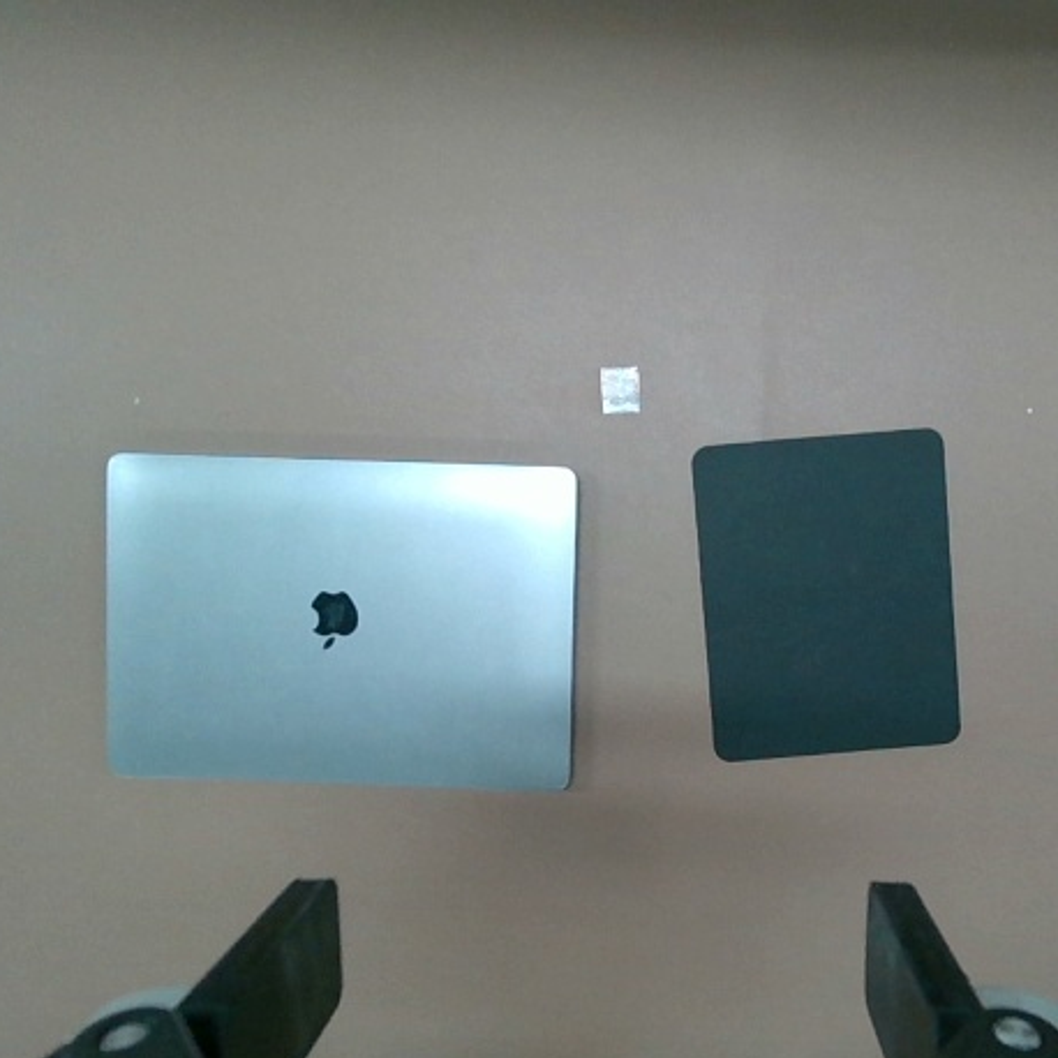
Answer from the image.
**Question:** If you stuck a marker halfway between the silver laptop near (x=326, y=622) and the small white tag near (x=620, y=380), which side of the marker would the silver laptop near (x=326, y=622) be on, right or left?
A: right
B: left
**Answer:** B: left

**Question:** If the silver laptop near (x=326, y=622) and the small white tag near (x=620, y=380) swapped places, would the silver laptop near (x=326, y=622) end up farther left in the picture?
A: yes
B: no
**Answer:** B: no

